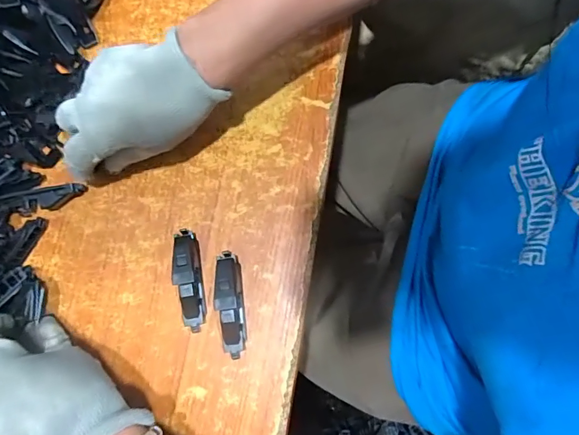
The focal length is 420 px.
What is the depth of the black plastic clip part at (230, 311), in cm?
33.3
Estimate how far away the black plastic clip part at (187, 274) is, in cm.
34.1
